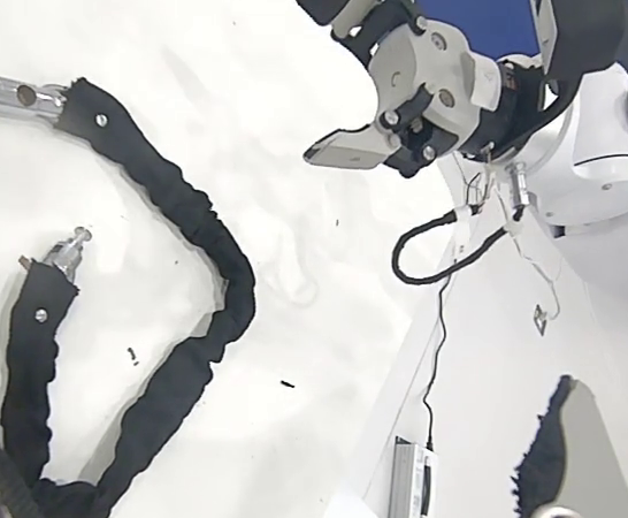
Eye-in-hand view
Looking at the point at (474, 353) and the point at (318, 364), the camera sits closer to the point at (318, 364).
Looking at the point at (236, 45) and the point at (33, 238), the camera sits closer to the point at (33, 238).
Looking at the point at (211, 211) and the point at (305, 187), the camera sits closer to the point at (211, 211).
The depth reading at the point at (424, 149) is 34.1cm.
